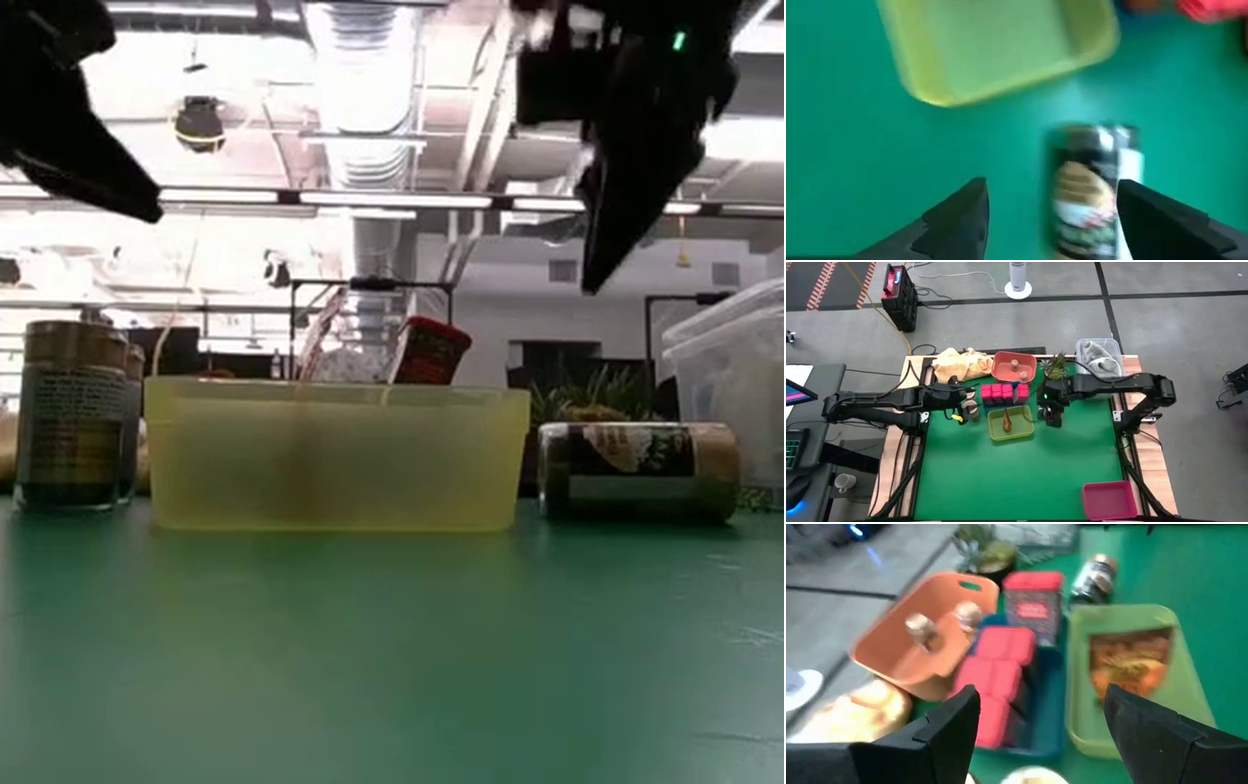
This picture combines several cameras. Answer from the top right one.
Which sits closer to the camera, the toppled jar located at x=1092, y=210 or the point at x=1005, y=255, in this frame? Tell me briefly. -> Going with the toppled jar located at x=1092, y=210.
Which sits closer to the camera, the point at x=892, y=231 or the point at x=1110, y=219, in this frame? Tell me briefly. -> Going with the point at x=1110, y=219.
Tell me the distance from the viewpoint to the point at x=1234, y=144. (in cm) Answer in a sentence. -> The point at x=1234, y=144 sits about 24.8 centimeters away.
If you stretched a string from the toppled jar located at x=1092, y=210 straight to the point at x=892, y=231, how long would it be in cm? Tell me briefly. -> Roughly 16.0 centimeters in a straight line.
